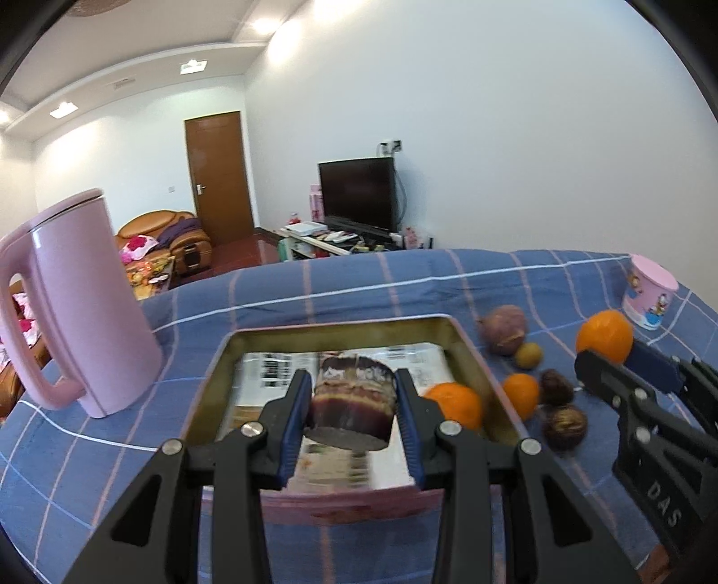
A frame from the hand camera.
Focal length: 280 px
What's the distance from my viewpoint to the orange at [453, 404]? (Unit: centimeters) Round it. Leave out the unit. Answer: 16
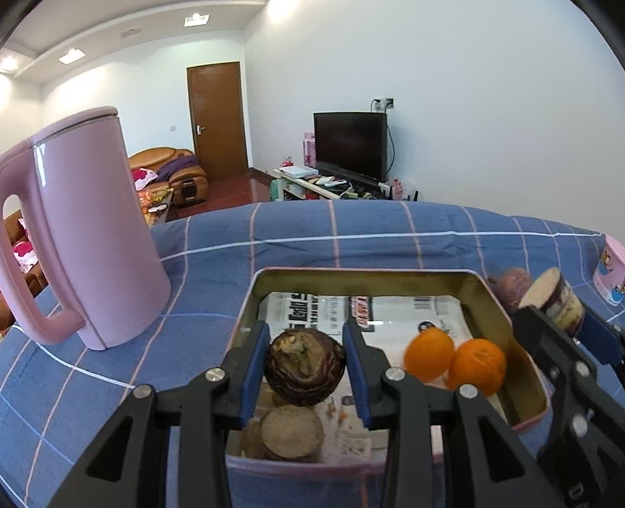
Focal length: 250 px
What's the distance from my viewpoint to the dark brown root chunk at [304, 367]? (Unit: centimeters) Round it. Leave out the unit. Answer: 10
